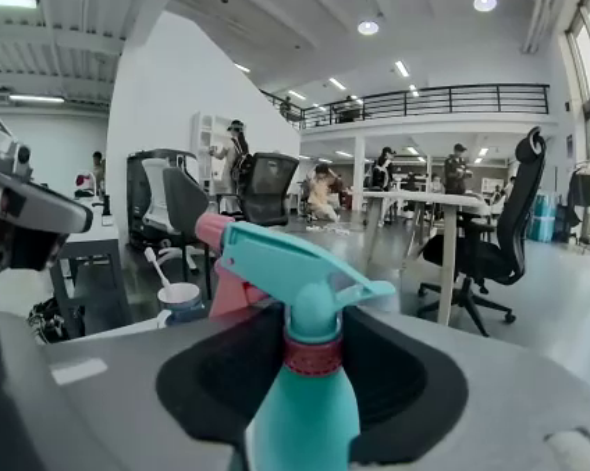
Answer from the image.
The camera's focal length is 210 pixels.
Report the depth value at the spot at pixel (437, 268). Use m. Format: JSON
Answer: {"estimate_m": 0.773}
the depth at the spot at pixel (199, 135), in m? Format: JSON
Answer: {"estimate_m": 2.999}
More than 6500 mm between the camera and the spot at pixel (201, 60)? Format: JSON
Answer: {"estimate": false}
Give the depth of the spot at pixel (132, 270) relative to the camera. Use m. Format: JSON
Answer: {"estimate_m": 1.553}
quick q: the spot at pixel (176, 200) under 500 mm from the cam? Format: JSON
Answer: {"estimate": false}
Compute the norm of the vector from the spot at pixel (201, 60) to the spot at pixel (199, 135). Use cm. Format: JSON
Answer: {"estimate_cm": 134.4}
